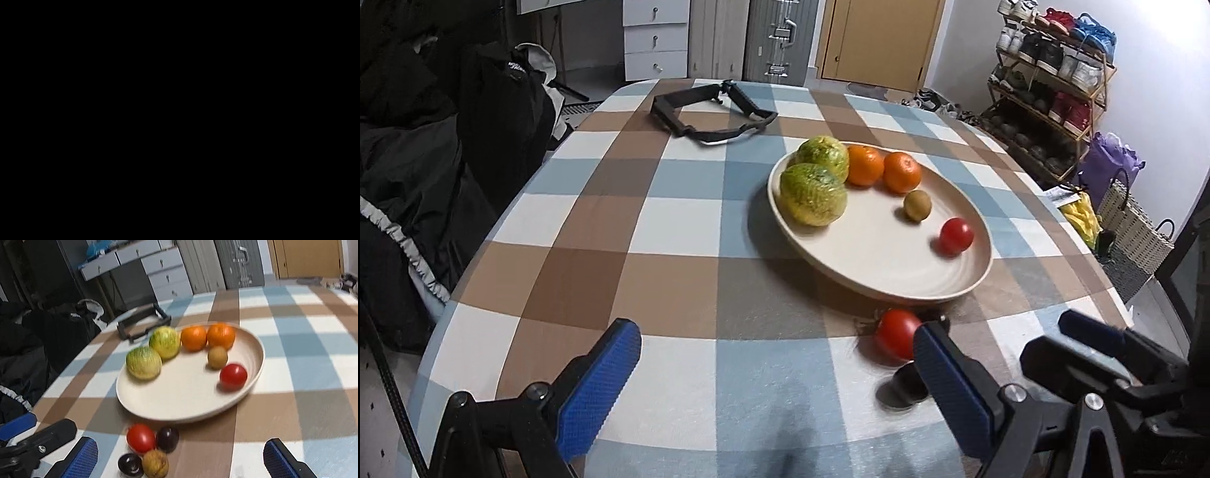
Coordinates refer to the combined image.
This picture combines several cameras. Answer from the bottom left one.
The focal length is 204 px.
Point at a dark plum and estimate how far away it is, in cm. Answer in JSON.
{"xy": [167, 439], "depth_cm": 20.3}
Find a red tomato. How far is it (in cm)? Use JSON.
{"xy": [233, 376], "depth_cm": 23.2}
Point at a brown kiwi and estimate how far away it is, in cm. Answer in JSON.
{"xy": [155, 464], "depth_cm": 17.9}
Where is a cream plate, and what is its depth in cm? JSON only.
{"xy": [171, 401], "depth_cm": 26.7}
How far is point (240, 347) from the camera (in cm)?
30.5
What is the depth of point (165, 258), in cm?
172.5
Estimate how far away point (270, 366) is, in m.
0.264
